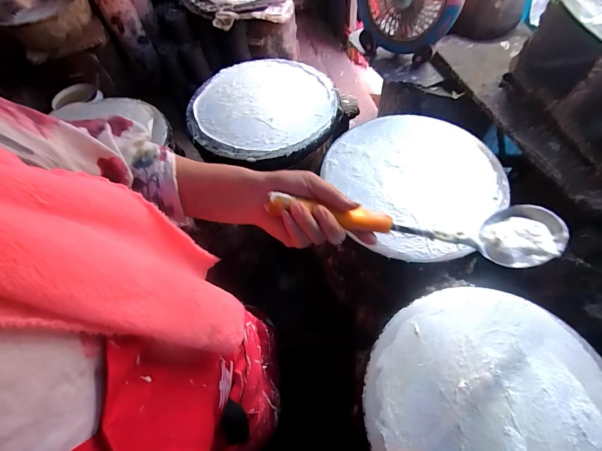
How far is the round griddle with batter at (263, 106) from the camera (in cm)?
79.5
